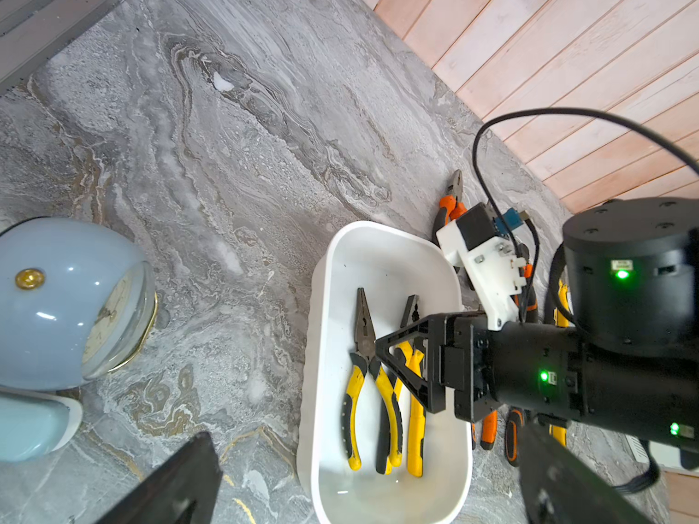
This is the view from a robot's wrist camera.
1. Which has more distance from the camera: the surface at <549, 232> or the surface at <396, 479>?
Probably the surface at <549, 232>.
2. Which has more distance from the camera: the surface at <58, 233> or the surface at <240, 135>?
Probably the surface at <240, 135>.
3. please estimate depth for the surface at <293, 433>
It's roughly 27.6 cm from the lens.
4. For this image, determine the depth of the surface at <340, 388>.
Its depth is about 30.5 cm.
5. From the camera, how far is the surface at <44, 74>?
Roughly 26.2 cm from the viewpoint.
